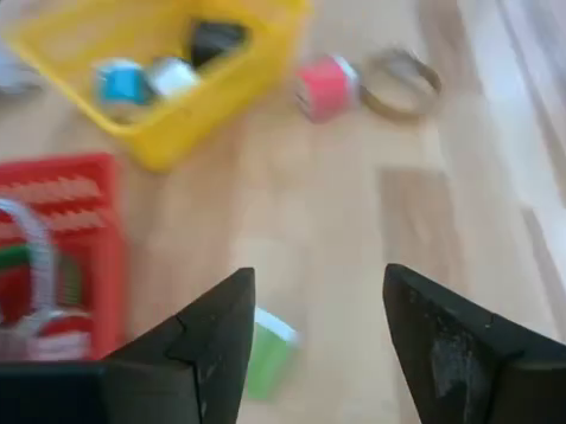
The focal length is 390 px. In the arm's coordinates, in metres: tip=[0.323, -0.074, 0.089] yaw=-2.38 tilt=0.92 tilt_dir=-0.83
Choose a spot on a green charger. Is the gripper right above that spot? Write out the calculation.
Green charger: at (266, 347)
Going straight down, the gripper lands at: (304, 361)
Gap right in the image ≈ -0.018 m
Gap up in the image ≈ 0.000 m
Image right, in the arm's axes = (cos(yaw), sin(yaw)) = (cos(-2.38), sin(-2.38)) = (-0.724, -0.690)
Image up, in the arm's axes = (-sin(yaw), cos(yaw)) = (0.690, -0.724)
Move = gap right × image right + gap up × image up = -0.018 × (-0.724, -0.690) + 0.000 × (0.690, -0.724) = (0.013, 0.012) m
Target = tip + move = (0.323, -0.074) + (0.013, 0.012) = (0.336, -0.062) m
Length of the move = √(0.013² + 0.012²) = 0.018 m
Lined up (within 0.02 m)? 0.018 < 0.02, so yes
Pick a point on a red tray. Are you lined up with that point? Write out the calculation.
Red tray: at (37, 194)
Going straight down, the gripper lands at: (304, 361)
Gap right in the image ≈ -0.132 m
Gap up in the image ≈ 0.067 m
Image right, in the arm's axes = (cos(yaw), sin(yaw)) = (cos(-2.38), sin(-2.38)) = (-0.724, -0.690)
Image up, in the arm's axes = (-sin(yaw), cos(yaw)) = (0.690, -0.724)
Move = gap right × image right + gap up × image up = -0.132 × (-0.724, -0.690) + 0.067 × (0.690, -0.724) = (0.142, 0.043) m
Target = tip + move = (0.323, -0.074) + (0.142, 0.043) = (0.465, -0.031) m
Length of the move = √(0.142² + 0.043²) = 0.148 m
Lined up (within 0.02 m)? 0.148 ≥ 0.02, so no
